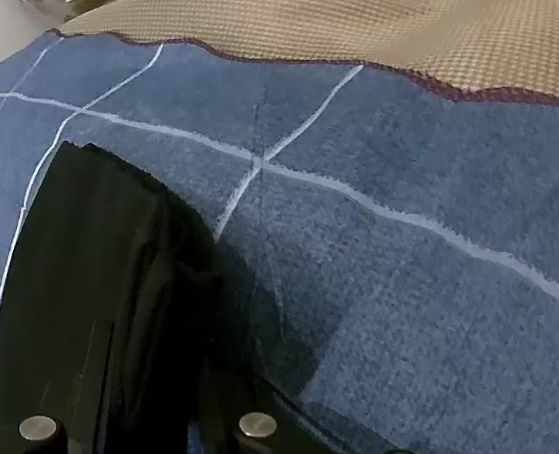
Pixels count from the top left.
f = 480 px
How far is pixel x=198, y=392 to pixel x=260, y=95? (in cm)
I get 11 centimetres.
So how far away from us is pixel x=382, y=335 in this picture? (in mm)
Its depth is about 103 millimetres.
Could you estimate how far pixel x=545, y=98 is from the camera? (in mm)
Maybe 121 millimetres.
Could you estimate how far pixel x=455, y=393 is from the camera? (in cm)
It's about 9 centimetres away.
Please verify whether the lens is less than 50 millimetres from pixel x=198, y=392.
nope
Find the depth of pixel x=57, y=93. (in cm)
Maybe 25 centimetres.
